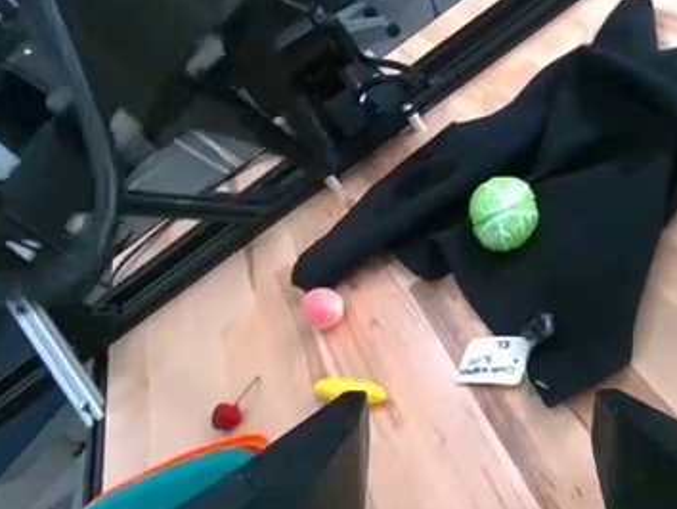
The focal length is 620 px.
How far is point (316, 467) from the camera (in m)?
0.075
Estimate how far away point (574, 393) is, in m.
0.356
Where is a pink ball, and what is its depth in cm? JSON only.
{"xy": [324, 305], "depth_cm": 50.3}
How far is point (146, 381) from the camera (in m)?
0.604
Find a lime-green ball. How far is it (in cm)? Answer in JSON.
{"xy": [502, 201], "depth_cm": 44.0}
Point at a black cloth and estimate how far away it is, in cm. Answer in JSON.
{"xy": [599, 134], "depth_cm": 46.2}
